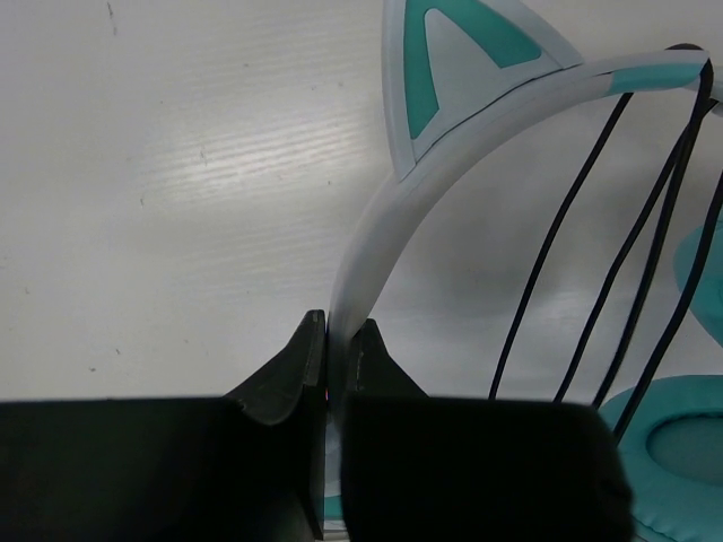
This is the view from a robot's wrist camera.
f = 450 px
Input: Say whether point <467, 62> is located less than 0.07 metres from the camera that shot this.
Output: No.
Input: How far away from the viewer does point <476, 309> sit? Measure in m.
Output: 0.285 metres.
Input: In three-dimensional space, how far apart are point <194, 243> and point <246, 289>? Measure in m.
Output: 0.044 metres.
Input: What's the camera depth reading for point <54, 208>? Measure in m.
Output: 0.280 metres.
